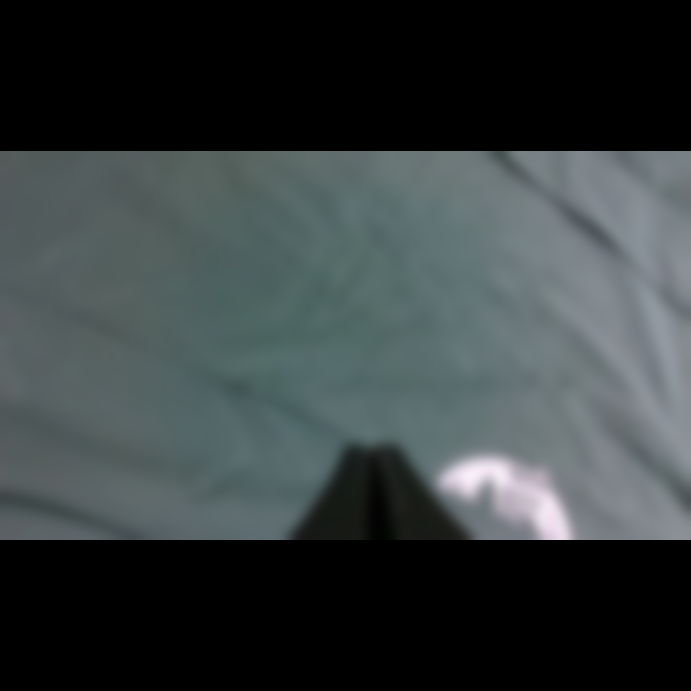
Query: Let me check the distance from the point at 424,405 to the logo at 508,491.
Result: 6.8 centimeters.
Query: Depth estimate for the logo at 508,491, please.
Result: 28.2 centimeters.
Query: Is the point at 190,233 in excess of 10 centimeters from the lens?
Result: Yep.
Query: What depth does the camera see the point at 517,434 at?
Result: 29.2 centimeters.
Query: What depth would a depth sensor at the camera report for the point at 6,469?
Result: 26.4 centimeters.
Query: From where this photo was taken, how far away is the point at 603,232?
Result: 33.8 centimeters.
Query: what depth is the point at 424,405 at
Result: 29.3 centimeters.
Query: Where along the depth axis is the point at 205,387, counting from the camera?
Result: 28.6 centimeters.
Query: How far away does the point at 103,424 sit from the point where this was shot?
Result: 27.5 centimeters.
